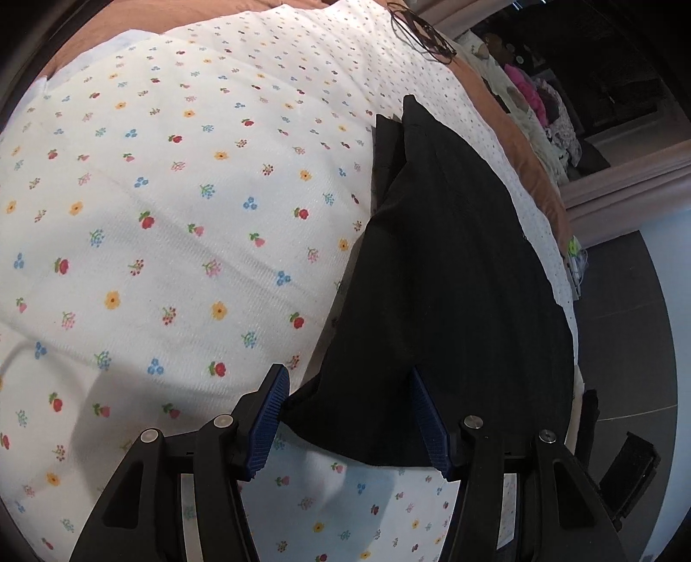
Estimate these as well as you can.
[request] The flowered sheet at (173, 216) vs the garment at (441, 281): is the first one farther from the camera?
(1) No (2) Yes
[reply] 1
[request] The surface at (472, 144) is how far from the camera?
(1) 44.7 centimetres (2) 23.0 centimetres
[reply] 1
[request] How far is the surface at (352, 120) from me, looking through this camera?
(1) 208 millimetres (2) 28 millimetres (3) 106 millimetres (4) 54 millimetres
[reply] 1
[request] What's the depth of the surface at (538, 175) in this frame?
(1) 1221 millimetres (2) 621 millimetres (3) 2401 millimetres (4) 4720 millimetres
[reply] 2
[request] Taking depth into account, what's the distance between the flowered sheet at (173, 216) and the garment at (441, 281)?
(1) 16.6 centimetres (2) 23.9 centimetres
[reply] 1
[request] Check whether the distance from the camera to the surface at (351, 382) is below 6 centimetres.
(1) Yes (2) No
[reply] 2
